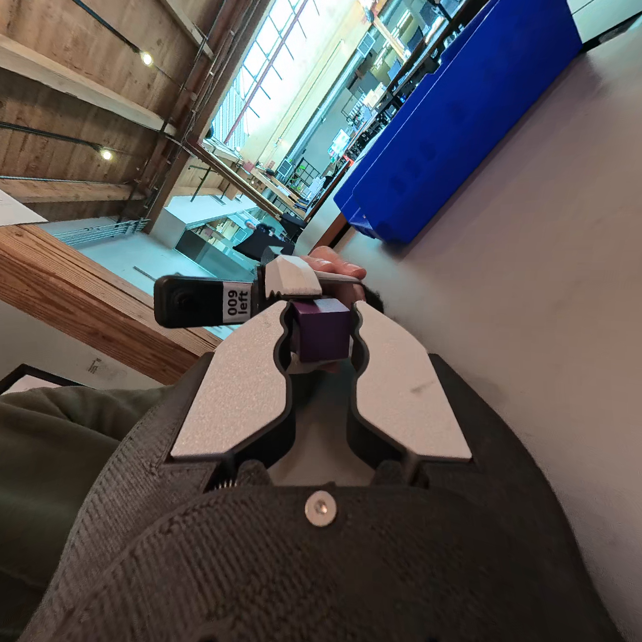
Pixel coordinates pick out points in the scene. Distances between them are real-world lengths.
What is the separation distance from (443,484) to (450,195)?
0.37m

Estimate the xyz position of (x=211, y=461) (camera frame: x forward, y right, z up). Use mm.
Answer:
(62, -25, -32)

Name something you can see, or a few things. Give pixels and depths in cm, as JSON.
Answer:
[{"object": "blue bin", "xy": [451, 138], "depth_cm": 30.9}, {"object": "purple cube", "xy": [323, 333], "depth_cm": 12.4}]

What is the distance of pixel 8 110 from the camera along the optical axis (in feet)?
8.22

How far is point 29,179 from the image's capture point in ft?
10.10

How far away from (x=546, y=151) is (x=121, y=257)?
203.74 inches

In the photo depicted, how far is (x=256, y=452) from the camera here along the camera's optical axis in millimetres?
67

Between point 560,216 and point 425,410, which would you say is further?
point 560,216

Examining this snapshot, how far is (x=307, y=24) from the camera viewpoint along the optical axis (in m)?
4.74

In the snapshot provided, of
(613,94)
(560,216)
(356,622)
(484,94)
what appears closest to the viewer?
(356,622)

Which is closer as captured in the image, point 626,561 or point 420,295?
point 626,561

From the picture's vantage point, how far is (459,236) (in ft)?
0.89

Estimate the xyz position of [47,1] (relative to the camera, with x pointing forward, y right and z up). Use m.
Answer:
(2.251, -2.284, 2.670)

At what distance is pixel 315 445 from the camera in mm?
256

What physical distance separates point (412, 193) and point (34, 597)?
0.52 metres

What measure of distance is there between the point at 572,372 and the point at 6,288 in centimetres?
120.2

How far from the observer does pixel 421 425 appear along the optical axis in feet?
0.23

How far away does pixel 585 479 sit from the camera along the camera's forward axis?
0.10 meters
